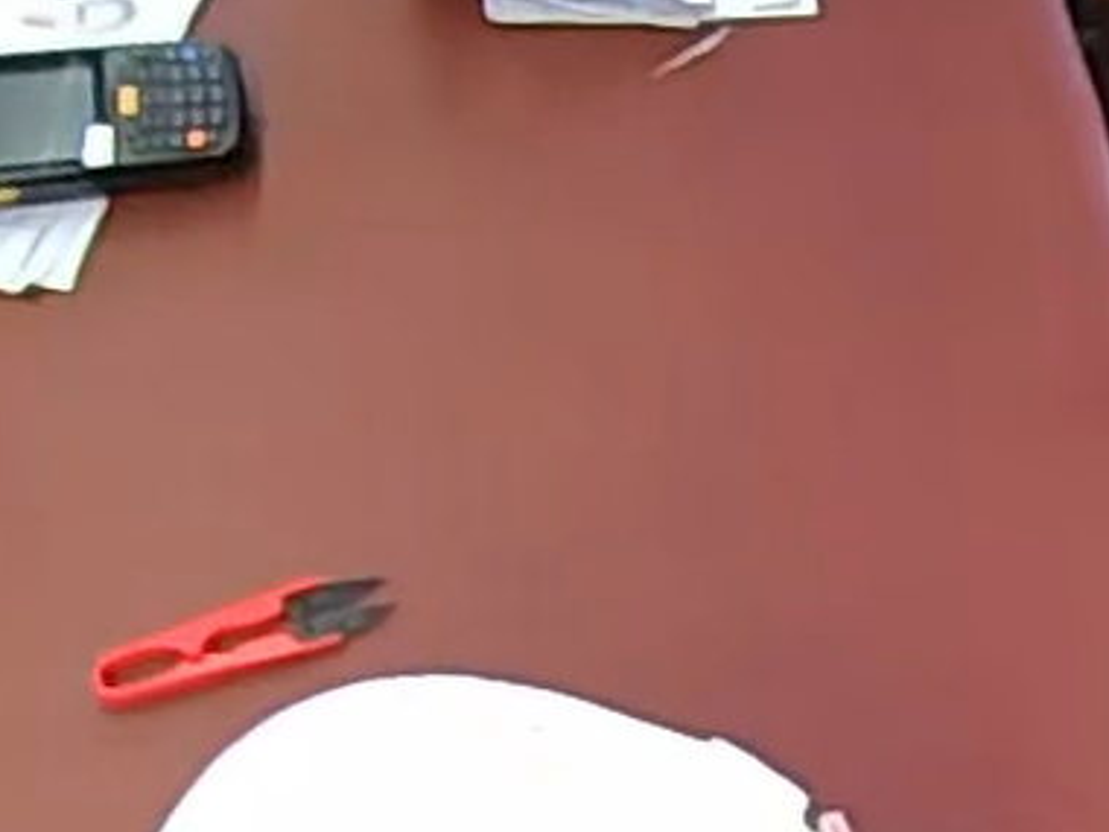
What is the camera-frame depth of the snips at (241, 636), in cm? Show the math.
Edges: (91, 683), (393, 598)
Real size across the view ≈ 10.9 cm
Size in the image = √((393 - 91)² + (683 - 598)²) = 314 px
Focal length ≈ 1930 px
Distance = focal length · real size / size in the image = 1930 · 10.9 / 314 = 67.0 cm
